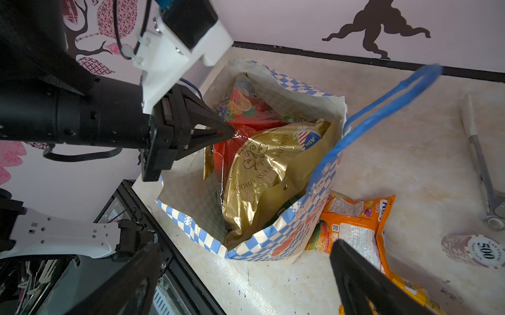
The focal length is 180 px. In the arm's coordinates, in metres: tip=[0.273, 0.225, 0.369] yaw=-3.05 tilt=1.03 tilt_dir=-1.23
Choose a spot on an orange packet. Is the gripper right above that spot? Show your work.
Orange packet: pixel (351, 220)
Spot straight below the gripper: (309, 256)
Error right in the picture ≈ 0.090 m
Error up in the picture ≈ 0.057 m
Picture right, in the arm's axes = (cos(yaw), sin(yaw)) = (cos(-3.05), sin(-3.05)) = (-0.996, -0.091)
Picture up, in the arm's axes = (-sin(yaw), cos(yaw)) = (0.091, -0.996)
Move = error right × picture right + error up × picture up = 0.090 × (-0.996, -0.091) + 0.057 × (0.091, -0.996) = (-0.084, -0.065) m
New position = tip + move = (0.273, 0.225) + (-0.084, -0.065) = (0.189, 0.160) m
Distance to move = √((-0.084)² + (-0.065)²) = 0.106 m
Lined up (within 0.02 m)? 0.106 ≥ 0.02, so no
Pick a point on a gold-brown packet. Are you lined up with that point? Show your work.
Gold-brown packet: pixel (263, 156)
Spot straight below the gripper: (309, 256)
Error right in the picture ≈ -0.015 m
Error up in the picture ≈ 0.102 m
Picture right, in the arm's axes = (cos(yaw), sin(yaw)) = (cos(-3.05), sin(-3.05)) = (-0.996, -0.091)
Picture up, in the arm's axes = (-sin(yaw), cos(yaw)) = (0.091, -0.996)
Move = error right × picture right + error up × picture up = -0.015 × (-0.996, -0.091) + 0.102 × (0.091, -0.996) = (0.024, -0.100) m
New position = tip + move = (0.273, 0.225) + (0.024, -0.100) = (0.297, 0.125) m
Distance to move = √(0.024² + (-0.100)²) = 0.103 m
Lined up (within 0.02 m)? 0.103 ≥ 0.02, so no
